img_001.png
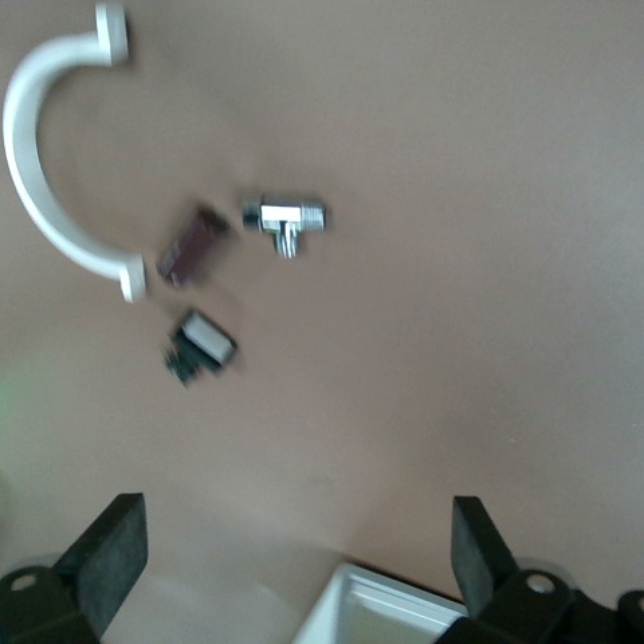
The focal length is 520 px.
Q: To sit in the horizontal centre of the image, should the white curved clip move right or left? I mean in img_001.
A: right
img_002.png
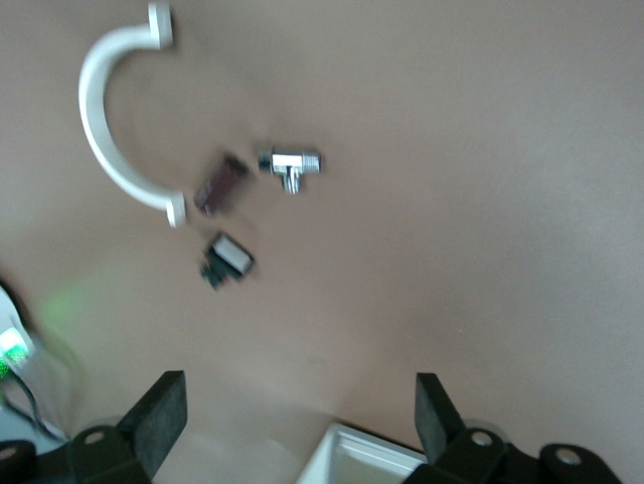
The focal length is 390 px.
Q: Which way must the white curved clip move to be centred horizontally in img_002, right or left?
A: right
